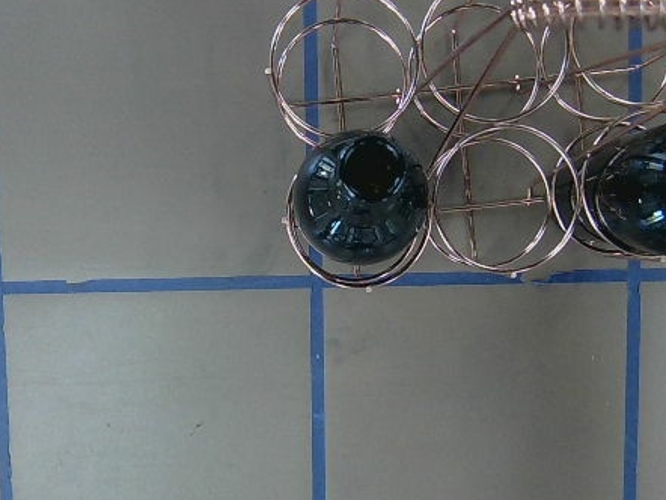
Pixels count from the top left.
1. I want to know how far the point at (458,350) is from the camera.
about 0.528 metres
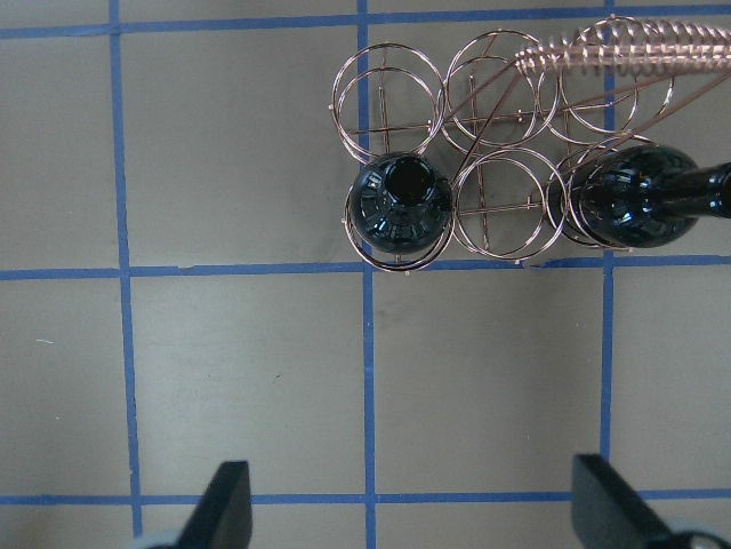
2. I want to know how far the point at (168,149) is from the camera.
about 0.523 metres
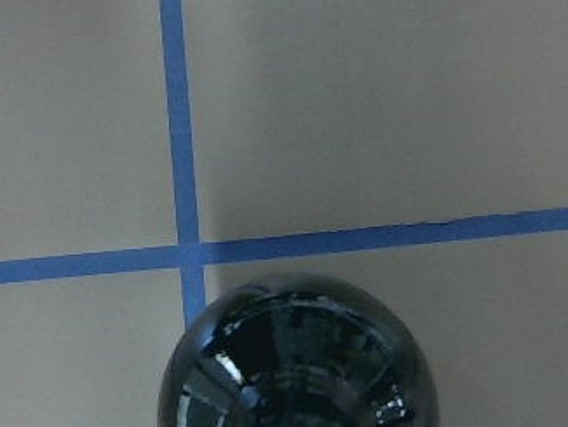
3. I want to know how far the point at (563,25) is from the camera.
about 0.367 metres
